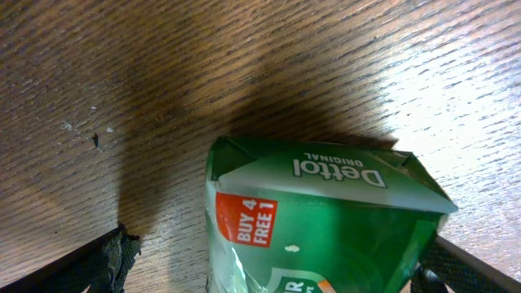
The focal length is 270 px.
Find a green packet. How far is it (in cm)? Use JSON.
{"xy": [326, 212], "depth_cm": 5.6}
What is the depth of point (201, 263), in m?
0.104
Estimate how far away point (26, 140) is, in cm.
7.7
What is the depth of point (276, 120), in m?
0.074
